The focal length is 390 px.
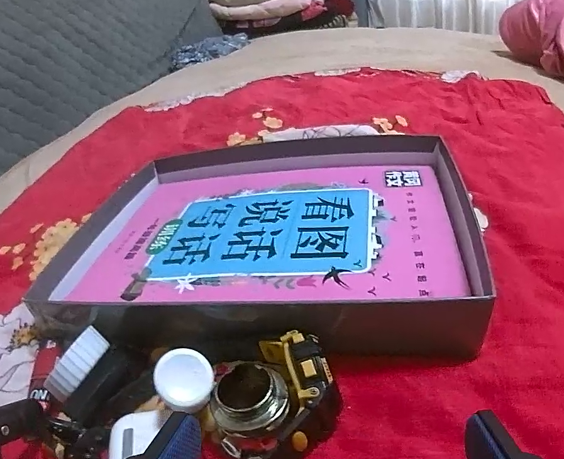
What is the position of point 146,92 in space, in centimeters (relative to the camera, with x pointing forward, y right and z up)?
(99.5, -38.1, 39.1)

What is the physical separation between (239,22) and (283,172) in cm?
175.8

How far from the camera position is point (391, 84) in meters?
0.593

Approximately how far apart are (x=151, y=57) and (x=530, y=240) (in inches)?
54.77

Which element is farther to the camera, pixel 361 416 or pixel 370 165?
pixel 370 165

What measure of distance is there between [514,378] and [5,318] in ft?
1.215

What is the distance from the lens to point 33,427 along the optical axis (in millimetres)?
161

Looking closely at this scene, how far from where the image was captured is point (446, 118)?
1.567ft

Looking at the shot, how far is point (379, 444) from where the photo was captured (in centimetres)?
14.7

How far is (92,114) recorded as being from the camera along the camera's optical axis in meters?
1.011

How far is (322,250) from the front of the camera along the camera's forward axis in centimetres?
26.2

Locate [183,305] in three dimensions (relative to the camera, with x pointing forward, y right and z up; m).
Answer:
(0.194, -0.051, -0.038)

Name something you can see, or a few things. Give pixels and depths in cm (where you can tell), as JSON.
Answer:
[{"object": "round beige bed", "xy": [532, 68], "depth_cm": 79.6}, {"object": "yellow-black watch", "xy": [302, 368], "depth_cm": 15.3}, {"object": "earbud case", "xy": [126, 440], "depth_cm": 15.6}, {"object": "metal ring", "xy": [249, 399]}]

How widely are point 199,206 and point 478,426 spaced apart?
0.310m

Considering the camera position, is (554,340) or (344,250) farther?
(344,250)

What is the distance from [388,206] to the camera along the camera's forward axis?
0.975ft

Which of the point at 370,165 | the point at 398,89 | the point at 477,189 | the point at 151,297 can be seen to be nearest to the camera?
the point at 151,297

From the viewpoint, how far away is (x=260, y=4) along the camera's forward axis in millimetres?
1724
